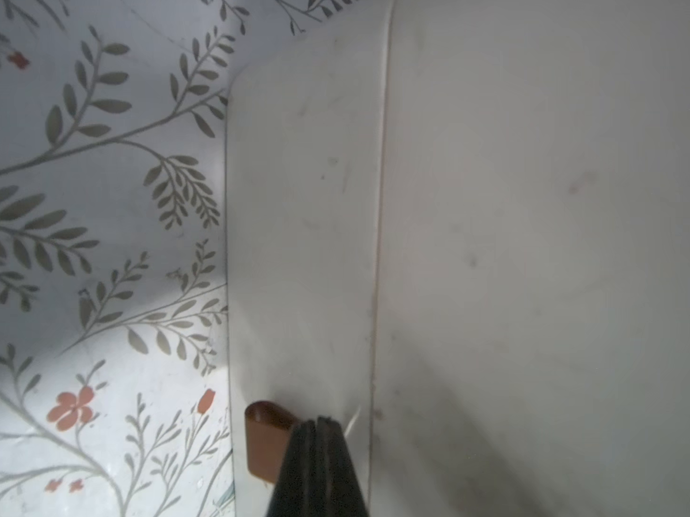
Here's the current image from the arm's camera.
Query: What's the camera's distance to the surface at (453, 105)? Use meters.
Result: About 0.063 meters
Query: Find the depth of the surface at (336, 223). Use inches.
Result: About 3.4 inches
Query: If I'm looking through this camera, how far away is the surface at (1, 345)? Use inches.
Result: About 3.1 inches
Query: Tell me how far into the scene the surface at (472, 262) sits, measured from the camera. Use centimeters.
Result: About 6.4 centimeters
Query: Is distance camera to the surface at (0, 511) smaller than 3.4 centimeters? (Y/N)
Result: N
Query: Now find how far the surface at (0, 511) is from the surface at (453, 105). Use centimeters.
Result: About 15.7 centimeters
